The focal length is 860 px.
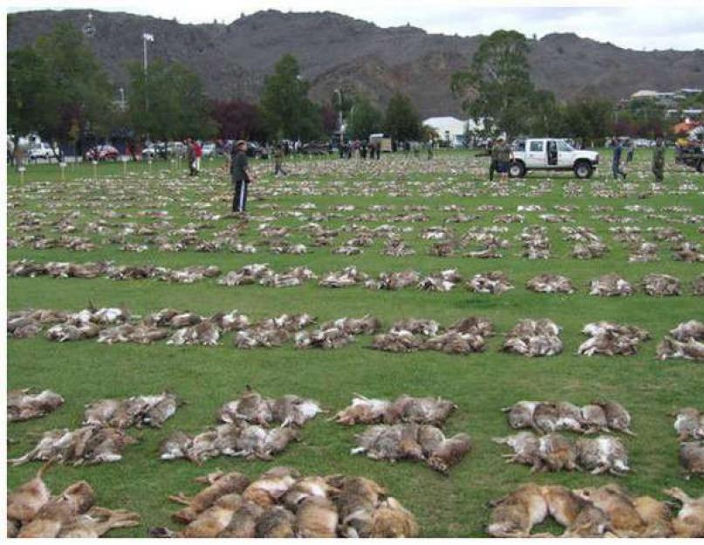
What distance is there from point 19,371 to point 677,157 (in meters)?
54.2

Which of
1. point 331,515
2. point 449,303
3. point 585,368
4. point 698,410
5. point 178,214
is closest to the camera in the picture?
point 331,515

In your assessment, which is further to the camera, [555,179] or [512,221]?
[555,179]

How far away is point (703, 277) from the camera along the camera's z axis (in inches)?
559

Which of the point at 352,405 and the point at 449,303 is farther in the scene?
the point at 449,303

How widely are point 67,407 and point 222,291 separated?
240 inches

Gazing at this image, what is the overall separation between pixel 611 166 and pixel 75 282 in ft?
166

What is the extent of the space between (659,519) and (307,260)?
41.9ft

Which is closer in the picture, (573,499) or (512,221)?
(573,499)

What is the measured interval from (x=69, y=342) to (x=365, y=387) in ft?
14.7

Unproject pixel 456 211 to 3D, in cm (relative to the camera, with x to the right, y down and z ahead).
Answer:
(335, -196, 2755)

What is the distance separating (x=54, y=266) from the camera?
16.8m

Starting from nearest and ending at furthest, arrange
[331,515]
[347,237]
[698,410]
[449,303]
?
[331,515]
[698,410]
[449,303]
[347,237]

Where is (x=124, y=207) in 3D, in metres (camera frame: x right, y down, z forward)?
(-8.19, -2.32, 30.94)

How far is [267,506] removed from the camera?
6031 mm

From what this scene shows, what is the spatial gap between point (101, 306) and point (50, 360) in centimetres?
317

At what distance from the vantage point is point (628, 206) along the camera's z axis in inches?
1134

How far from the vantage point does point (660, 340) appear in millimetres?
10867

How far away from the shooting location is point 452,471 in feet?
23.1

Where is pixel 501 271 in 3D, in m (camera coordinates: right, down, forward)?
(2.78, -0.02, 16.03)

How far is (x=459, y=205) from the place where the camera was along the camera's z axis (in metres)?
30.1

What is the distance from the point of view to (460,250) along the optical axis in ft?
61.7

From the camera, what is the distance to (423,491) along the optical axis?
6.64 m
